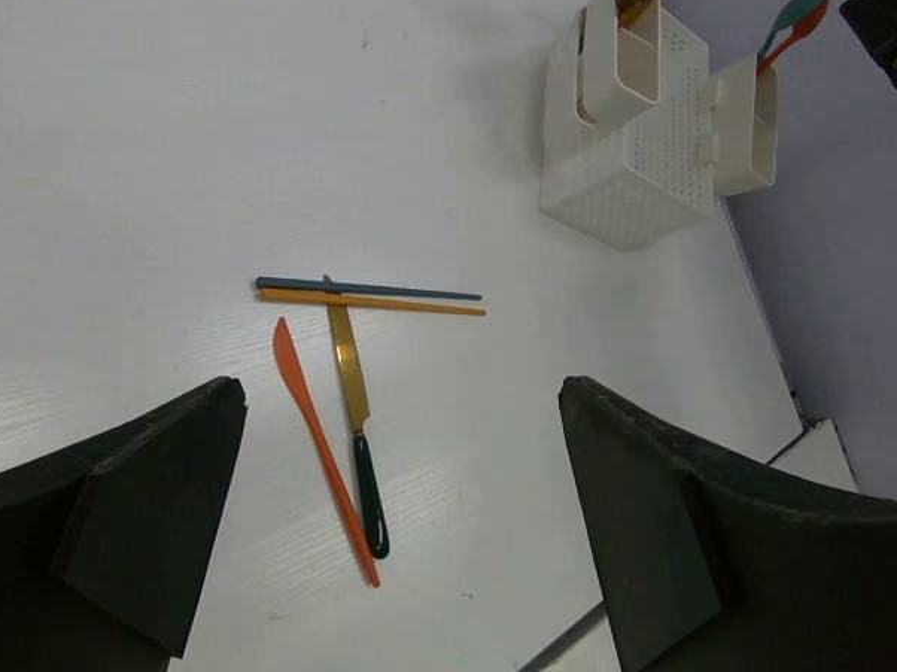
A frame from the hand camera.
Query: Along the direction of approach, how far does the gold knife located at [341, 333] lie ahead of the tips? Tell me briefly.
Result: Roughly 172 mm ahead of the tips.
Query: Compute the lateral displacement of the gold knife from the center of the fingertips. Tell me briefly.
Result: For the gold knife: 52 mm left.
